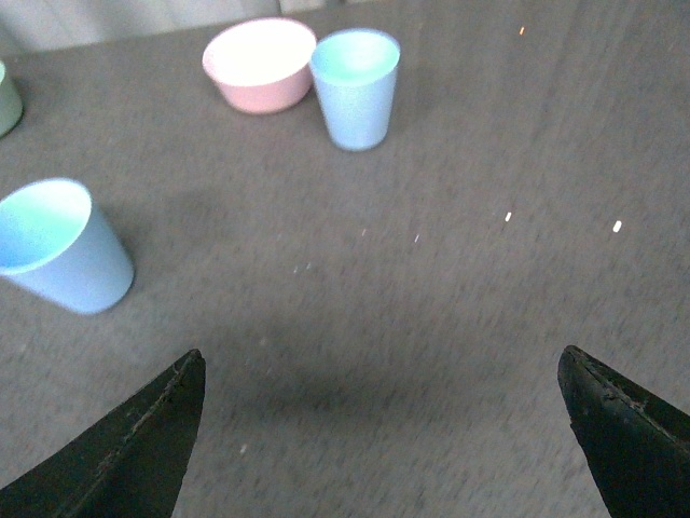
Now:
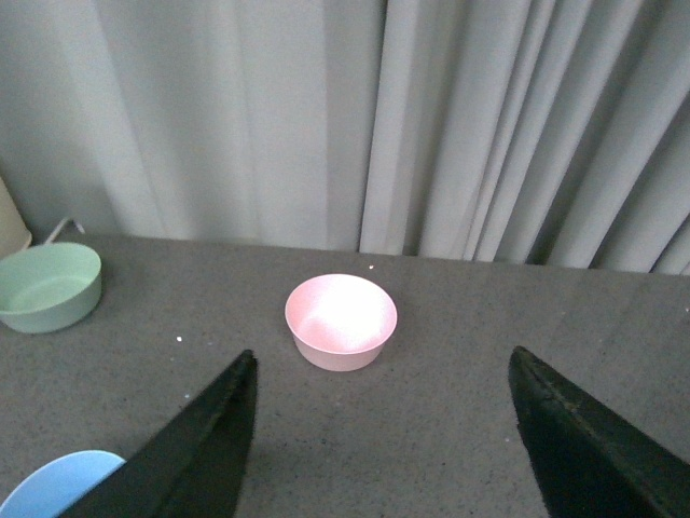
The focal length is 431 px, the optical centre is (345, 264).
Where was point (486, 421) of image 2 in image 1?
[418, 120]
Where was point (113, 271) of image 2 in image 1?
[29, 85]
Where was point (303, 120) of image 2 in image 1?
out of view
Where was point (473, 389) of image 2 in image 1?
[405, 99]
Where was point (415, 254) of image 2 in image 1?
[342, 5]
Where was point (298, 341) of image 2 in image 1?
[223, 88]
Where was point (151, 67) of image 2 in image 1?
out of view
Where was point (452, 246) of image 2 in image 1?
out of view
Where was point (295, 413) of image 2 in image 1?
[237, 153]
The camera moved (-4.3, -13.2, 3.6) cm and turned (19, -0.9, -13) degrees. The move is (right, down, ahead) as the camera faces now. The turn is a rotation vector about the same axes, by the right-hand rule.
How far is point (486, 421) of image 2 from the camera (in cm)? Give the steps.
Match in image 1: (418, 120)
Lens distortion: small
With the camera's turn undone = (418, 120) rotated by (-19, 0.9, 13) degrees = (435, 286)
Parallax in y = 286 - 421 = -135 px
Pixels from centre = 286 - 264 = 22 px
Depth = (focal length · move down - pixels from centre · move ahead) / parallax = (431 · (-13.2) - 22 · 3.6) / (-135) = (-5689.2 - 79.2) / (-135) = -5768.4 / (-135) = 42.7 cm
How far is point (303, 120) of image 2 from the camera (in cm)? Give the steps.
Match in image 1: out of view, so can't triangulate
Depth ≈ 51.1 cm
